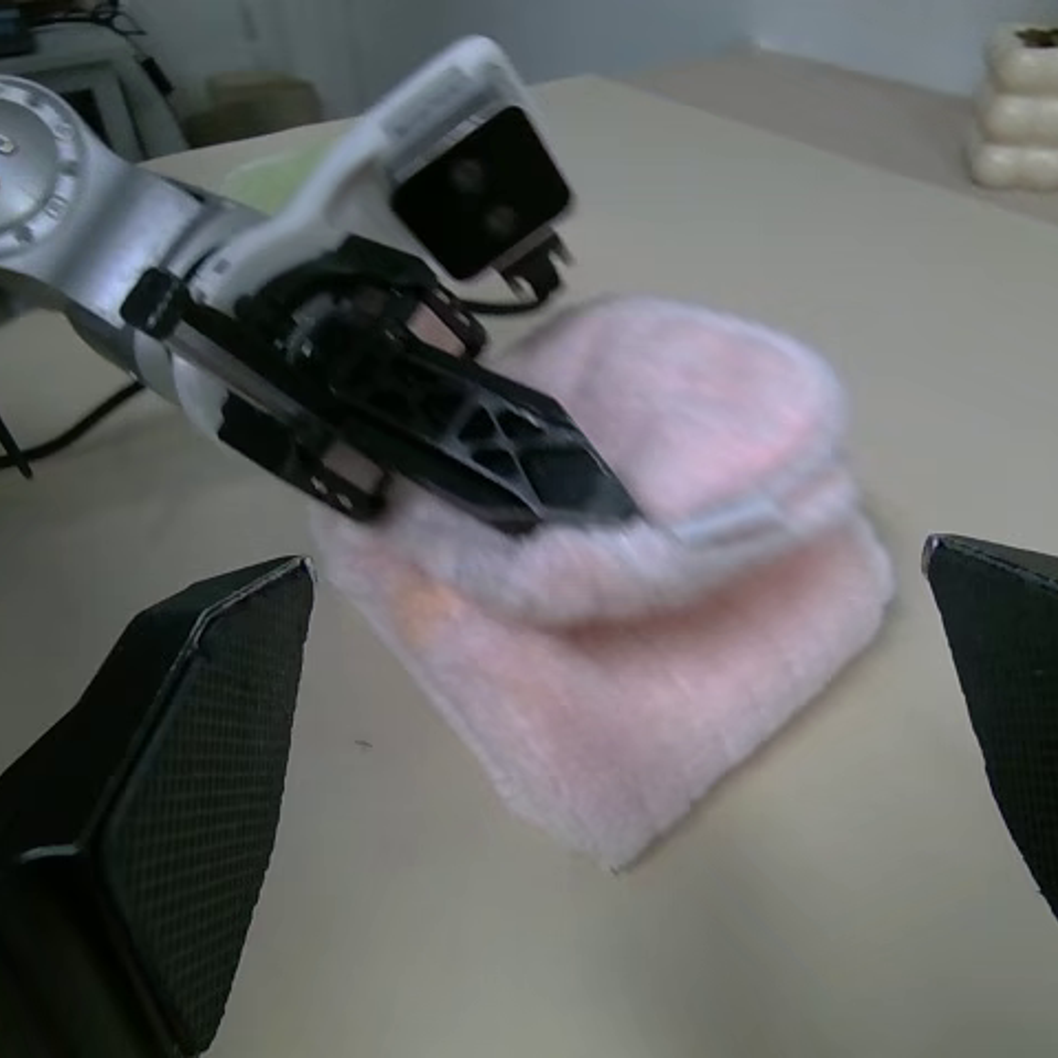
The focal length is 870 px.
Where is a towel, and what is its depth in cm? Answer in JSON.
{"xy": [609, 666], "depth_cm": 23.1}
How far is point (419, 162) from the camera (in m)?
0.207
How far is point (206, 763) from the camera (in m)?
0.070
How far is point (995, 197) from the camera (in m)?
0.538
